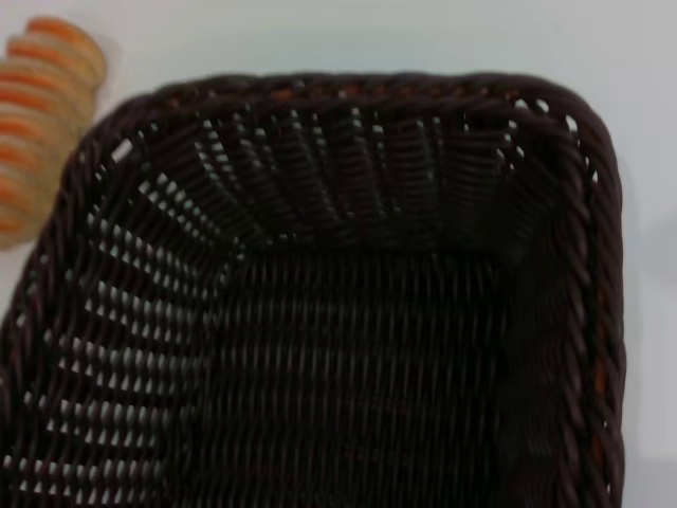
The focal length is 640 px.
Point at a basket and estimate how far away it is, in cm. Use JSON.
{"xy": [309, 290], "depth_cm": 30.0}
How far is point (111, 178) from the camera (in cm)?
24.9
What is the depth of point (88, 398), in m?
0.25
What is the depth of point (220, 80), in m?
0.24
